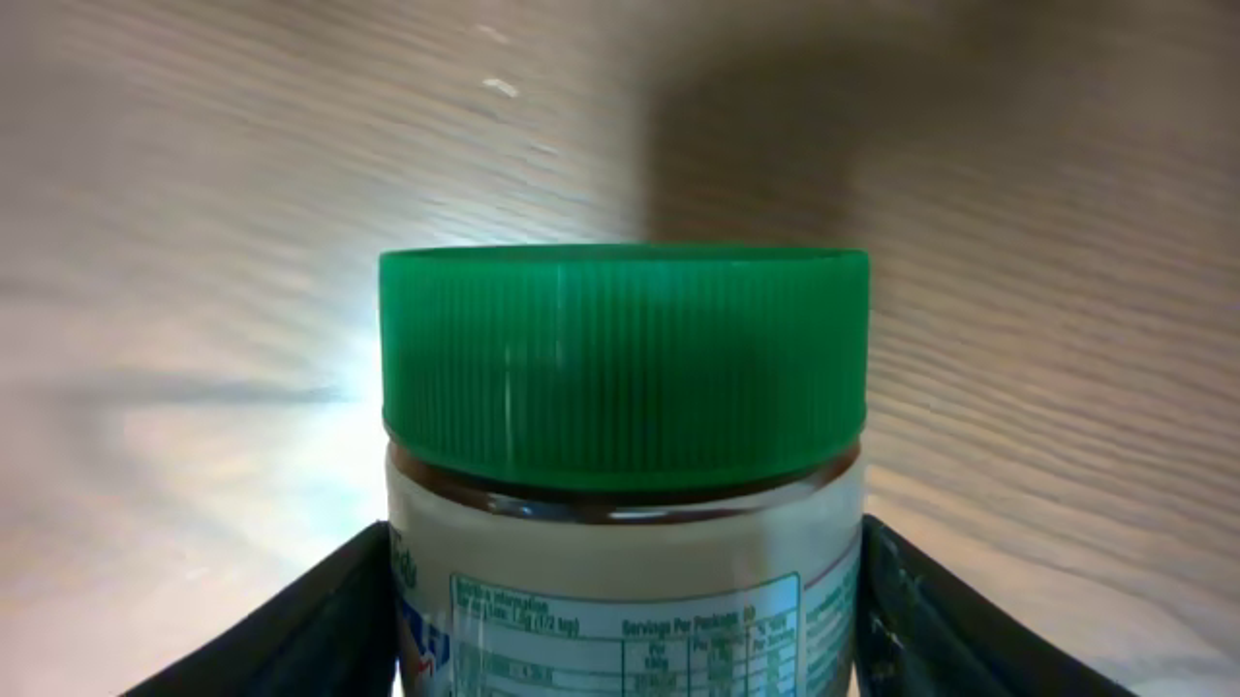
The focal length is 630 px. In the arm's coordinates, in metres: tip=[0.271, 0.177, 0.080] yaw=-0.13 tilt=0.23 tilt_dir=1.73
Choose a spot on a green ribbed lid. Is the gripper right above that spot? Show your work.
Green ribbed lid: pixel (605, 368)
Spot straight below the gripper: (637, 399)
Error right in the picture ≈ 0.001 m
Error up in the picture ≈ 0.038 m
Picture right, in the arm's axes = (cos(yaw), sin(yaw)) = (cos(-0.13), sin(-0.13)) = (0.992, -0.130)
Picture up, in the arm's axes = (-sin(yaw), cos(yaw)) = (0.130, 0.992)
Move = error right × picture right + error up × picture up = 0.001 × (0.992, -0.130) + 0.038 × (0.130, 0.992) = (0.006, 0.038) m
Target = tip + move = (0.271, 0.177) + (0.006, 0.038) = (0.277, 0.215) m
Distance to move = √(0.006² + 0.038²) = 0.038 m
Lined up (within 0.02 m)? 0.038 ≥ 0.02, so no
